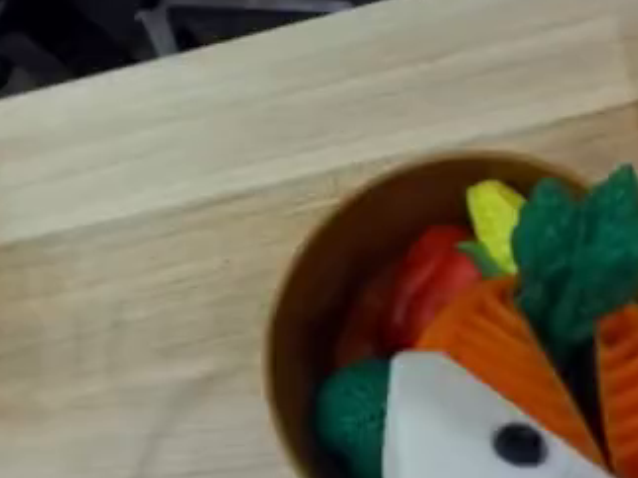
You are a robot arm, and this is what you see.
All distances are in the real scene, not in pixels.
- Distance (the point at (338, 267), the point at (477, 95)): 134mm
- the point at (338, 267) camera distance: 279mm
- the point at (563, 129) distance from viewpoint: 341mm
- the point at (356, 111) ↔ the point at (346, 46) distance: 38mm
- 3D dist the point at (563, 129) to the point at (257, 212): 156mm
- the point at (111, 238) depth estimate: 386mm
